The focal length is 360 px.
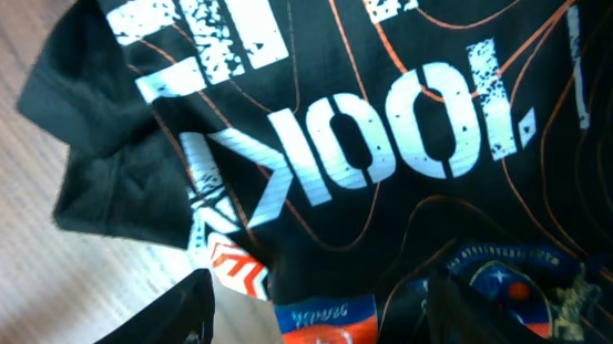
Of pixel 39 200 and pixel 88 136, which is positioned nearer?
pixel 88 136

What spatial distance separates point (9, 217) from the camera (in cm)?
15.7

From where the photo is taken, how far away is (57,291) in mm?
162

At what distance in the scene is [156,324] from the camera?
0.067 m

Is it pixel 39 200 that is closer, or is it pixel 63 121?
pixel 63 121

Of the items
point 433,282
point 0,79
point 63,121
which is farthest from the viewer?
point 0,79

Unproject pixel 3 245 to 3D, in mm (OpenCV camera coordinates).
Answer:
(-132, 32, 161)

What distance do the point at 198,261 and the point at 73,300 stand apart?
0.065m

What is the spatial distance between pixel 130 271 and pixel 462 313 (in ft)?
0.444

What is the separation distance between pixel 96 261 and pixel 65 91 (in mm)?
78

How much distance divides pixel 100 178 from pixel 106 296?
0.060 meters

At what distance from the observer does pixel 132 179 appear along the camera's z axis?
0.437 ft

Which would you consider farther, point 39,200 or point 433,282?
point 39,200

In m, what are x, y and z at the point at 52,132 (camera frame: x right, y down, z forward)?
(-0.083, -0.013, 0.120)

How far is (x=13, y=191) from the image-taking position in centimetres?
15.4

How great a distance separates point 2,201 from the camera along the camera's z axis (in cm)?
15.6

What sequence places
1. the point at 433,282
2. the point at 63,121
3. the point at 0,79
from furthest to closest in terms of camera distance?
the point at 0,79
the point at 63,121
the point at 433,282

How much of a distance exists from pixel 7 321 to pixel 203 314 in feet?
0.462

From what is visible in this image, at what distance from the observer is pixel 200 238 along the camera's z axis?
0.445 feet

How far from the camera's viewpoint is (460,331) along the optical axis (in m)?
0.072

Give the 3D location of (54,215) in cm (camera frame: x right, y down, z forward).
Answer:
(-8.9, 1.5, 13.0)

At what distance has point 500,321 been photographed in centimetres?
6.6

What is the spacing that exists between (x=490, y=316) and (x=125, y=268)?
14.1 centimetres
